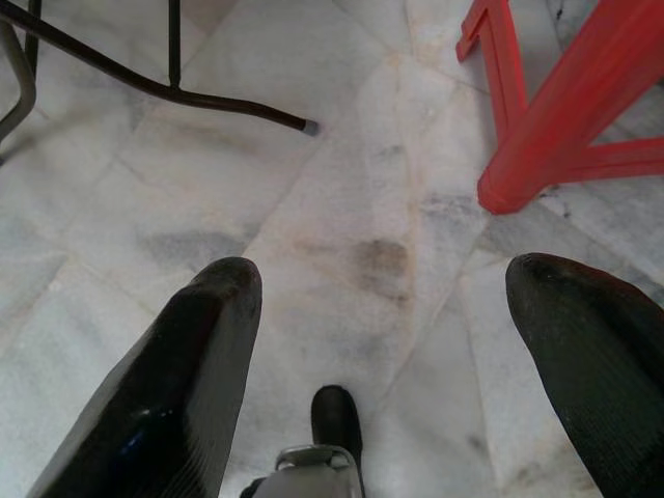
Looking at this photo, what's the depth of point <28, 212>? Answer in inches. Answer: 31.0
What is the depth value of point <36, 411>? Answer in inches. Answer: 27.3
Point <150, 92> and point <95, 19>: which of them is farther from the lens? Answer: point <95, 19>
